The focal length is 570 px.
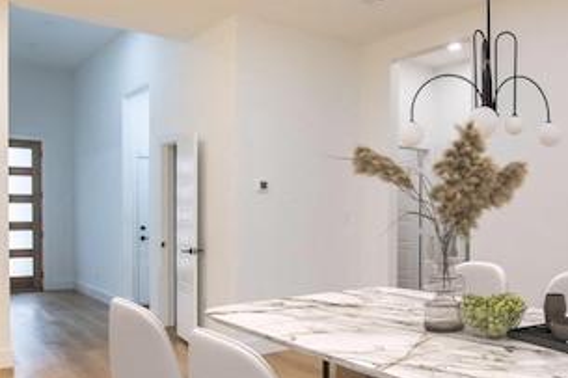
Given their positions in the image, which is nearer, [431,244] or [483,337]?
[483,337]

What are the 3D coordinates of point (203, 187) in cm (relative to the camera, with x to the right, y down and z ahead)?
(-67, -1, 538)

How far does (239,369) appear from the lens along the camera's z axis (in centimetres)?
122

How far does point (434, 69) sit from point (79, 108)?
5305mm

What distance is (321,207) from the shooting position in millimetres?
5311

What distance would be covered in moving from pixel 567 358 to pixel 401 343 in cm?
49

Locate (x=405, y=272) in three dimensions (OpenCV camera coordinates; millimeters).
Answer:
(1435, 990, 6575)

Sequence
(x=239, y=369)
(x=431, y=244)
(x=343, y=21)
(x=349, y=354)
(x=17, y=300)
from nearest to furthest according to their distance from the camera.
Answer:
(x=239, y=369), (x=349, y=354), (x=343, y=21), (x=431, y=244), (x=17, y=300)

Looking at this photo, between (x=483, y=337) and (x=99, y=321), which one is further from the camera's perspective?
(x=99, y=321)

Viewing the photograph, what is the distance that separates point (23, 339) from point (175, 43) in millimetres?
3129

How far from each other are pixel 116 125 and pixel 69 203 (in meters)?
2.21

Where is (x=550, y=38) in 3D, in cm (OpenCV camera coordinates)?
(183, -105, 373)

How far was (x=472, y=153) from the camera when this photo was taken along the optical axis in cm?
171

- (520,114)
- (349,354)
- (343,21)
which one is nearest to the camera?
(349,354)

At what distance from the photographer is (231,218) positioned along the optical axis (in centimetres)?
492

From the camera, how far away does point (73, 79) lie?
947 centimetres

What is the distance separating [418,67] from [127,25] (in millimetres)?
3076

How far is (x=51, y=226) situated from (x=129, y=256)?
7.92 ft

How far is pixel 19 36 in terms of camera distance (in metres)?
7.65

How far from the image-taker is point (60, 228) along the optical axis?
9.31 meters

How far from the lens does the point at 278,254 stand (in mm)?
5046

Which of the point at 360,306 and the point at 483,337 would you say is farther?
the point at 360,306

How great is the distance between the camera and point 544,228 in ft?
12.1
